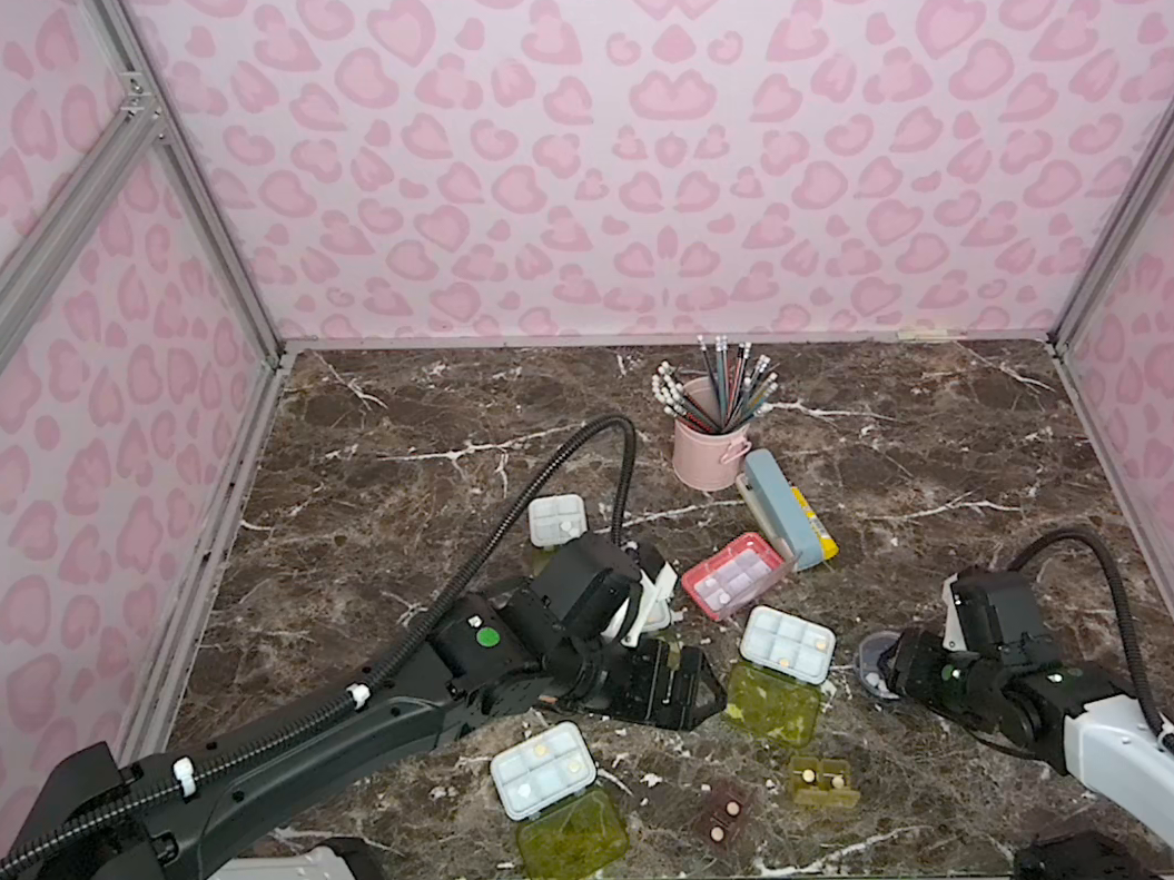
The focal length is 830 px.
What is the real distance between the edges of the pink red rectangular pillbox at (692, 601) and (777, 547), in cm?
12.1
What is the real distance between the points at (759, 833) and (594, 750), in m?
0.18
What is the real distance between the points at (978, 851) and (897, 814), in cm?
7.8
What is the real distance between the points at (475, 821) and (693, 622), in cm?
30.8
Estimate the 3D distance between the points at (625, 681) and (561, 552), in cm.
14.1
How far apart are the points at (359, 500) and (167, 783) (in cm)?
65.6
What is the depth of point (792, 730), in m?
0.87
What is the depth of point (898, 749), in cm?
86.0
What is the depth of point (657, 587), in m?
0.72
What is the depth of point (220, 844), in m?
0.43
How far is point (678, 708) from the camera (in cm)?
65.7
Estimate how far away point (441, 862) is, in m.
0.80
